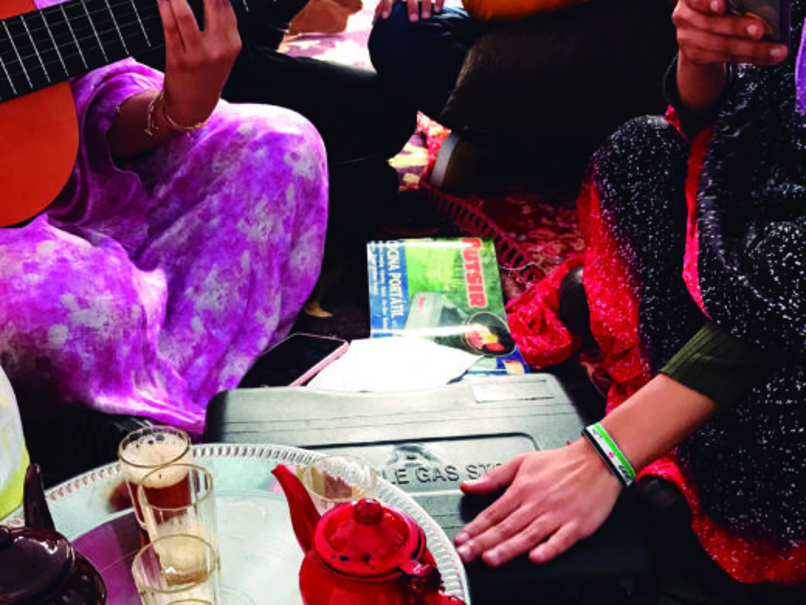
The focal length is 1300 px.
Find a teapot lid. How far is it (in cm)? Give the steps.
Pixel: (368, 540)
Edge pixels: (315, 537), (423, 542)
Size in pixels = √((423 - 315)² + (542 - 537)²) = 108 px
True size ≈ 8.9 cm
Distance = focal length · true size / size in pixels = 1300 · 8.9 / 108 = 107.1 cm
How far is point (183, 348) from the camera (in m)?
1.80
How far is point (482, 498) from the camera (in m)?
1.37
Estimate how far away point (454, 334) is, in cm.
190.3
